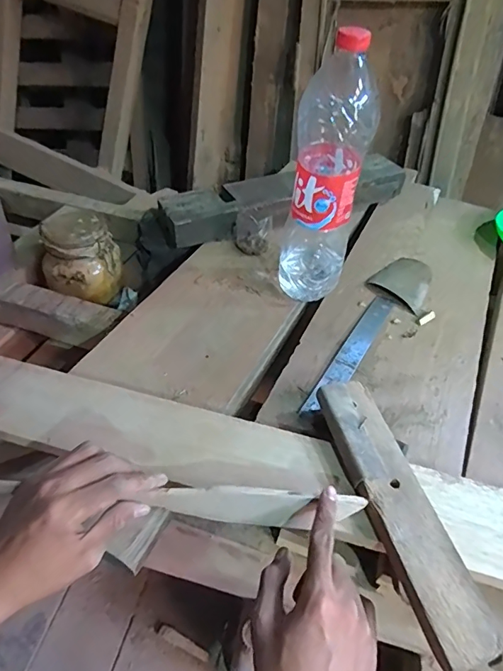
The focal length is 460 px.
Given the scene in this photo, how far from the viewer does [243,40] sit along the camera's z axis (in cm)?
96.3

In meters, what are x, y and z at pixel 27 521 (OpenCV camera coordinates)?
(-0.158, 0.131, 0.321)

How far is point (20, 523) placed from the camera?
1.061 ft

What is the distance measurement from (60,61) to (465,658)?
1514mm

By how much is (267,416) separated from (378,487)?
0.141m

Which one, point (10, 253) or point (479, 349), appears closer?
point (479, 349)

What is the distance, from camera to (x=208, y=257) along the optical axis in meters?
0.698

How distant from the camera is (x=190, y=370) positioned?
543 millimetres

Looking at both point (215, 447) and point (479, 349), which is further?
point (479, 349)

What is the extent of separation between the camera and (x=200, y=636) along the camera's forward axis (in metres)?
0.926

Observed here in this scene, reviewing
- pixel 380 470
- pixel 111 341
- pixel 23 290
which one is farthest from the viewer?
pixel 23 290

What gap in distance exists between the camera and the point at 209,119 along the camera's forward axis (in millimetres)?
1038

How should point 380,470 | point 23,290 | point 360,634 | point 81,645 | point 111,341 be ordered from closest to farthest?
point 360,634 < point 380,470 < point 111,341 < point 23,290 < point 81,645

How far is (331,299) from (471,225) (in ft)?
1.174

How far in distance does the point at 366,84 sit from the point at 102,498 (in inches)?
17.71

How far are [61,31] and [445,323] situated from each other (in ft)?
4.066

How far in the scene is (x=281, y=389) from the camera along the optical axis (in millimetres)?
523

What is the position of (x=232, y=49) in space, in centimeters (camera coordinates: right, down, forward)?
(-4.0, -60.7, 97.2)

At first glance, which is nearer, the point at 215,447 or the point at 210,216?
the point at 215,447

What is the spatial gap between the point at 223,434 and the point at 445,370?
0.289m

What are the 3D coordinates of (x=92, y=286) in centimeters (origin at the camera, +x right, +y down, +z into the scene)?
(-25.0, -7.6, 71.8)

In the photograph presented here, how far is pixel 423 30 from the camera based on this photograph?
2.890 feet

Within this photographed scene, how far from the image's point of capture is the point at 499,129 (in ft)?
3.449
